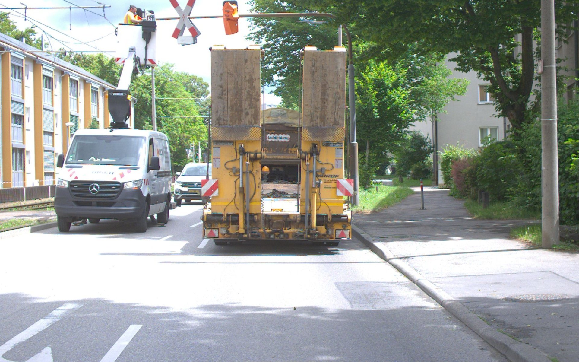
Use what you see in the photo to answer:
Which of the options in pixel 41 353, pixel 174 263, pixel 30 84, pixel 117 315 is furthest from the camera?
pixel 30 84

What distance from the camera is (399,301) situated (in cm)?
1178

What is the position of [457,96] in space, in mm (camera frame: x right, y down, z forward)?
(10280, -4862, 62437)

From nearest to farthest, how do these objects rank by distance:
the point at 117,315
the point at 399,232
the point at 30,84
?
the point at 117,315 → the point at 399,232 → the point at 30,84

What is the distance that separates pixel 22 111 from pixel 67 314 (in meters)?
50.9

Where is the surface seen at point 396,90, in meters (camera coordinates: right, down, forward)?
(4.25, -3.37, 40.52)

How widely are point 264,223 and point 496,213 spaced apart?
9.98 m

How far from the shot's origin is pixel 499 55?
25546 millimetres

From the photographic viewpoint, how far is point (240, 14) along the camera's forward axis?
3043cm

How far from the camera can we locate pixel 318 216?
55.8 ft

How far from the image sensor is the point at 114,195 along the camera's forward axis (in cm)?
2191

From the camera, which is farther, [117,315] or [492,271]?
[492,271]

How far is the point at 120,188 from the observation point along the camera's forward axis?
21962 mm

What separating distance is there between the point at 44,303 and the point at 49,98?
55.8 meters

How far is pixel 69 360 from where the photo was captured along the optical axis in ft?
26.7

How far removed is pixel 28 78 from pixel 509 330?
180ft

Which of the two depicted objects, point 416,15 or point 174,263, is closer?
point 174,263

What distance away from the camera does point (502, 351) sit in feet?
28.0

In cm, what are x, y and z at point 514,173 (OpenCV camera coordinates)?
(639, -12, 2911)

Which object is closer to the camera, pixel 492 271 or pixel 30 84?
pixel 492 271

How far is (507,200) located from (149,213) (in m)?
11.7

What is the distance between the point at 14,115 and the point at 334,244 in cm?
4377

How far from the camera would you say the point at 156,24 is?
3009 centimetres
